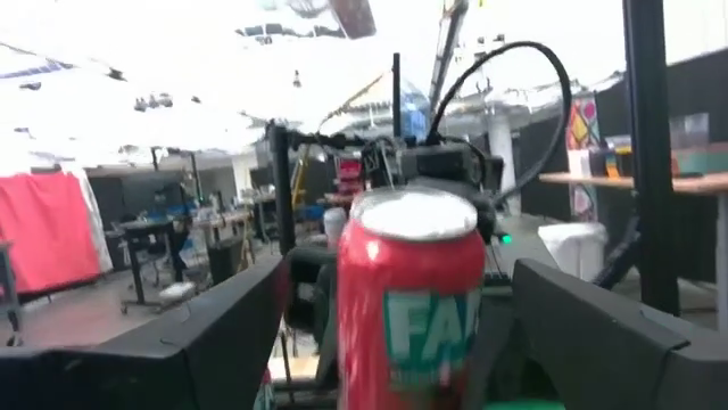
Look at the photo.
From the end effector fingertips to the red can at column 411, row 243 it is 10 millimeters.
